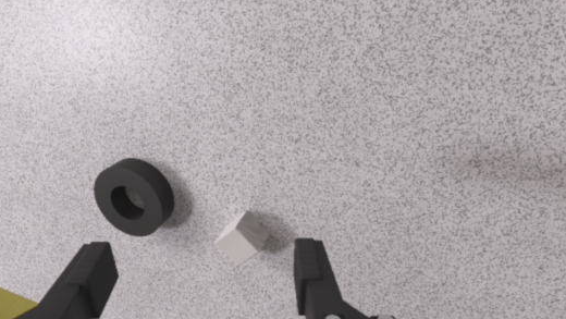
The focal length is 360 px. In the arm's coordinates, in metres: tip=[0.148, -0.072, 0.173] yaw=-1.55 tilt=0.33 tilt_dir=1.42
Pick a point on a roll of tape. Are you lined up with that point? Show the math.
Roll of tape: pixel (123, 206)
Going straight down, the gripper lands at: (284, 147)
Offset right in the image ≈ -0.139 m
Offset up in the image ≈ -0.065 m
Image right, in the arm's axes = (cos(yaw), sin(yaw)) = (cos(-1.55), sin(-1.55)) = (0.021, -1.000)
Image up, in the arm's axes = (-sin(yaw), cos(yaw)) = (1.000, 0.021)
Move = offset right × image right + offset up × image up = -0.139 × (0.021, -1.000) + (-0.065) × (1.000, 0.021) = (-0.068, 0.138) m
Goal = tip + move = (0.148, -0.072) + (-0.068, 0.138) = (0.080, 0.066) m
Length of the move = √((-0.068)² + 0.138²) = 0.154 m
Lined up (within 0.02 m)? 0.154 ≥ 0.02, so no
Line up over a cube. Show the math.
Cube: pixel (242, 238)
Going straight down, the gripper lands at: (284, 147)
Offset right in the image ≈ -0.024 m
Offset up in the image ≈ -0.065 m
Image right, in the arm's axes = (cos(yaw), sin(yaw)) = (cos(-1.55), sin(-1.55)) = (0.021, -1.000)
Image up, in the arm's axes = (-sin(yaw), cos(yaw)) = (1.000, 0.021)
Move = offset right × image right + offset up × image up = -0.024 × (0.021, -1.000) + (-0.065) × (1.000, 0.021) = (-0.066, 0.023) m
Goal = tip + move = (0.148, -0.072) + (-0.066, 0.023) = (0.082, -0.049) m
Length of the move = √((-0.066)² + 0.023²) = 0.070 m
Lined up already (within 0.02 m)? 0.070 ≥ 0.02, so no
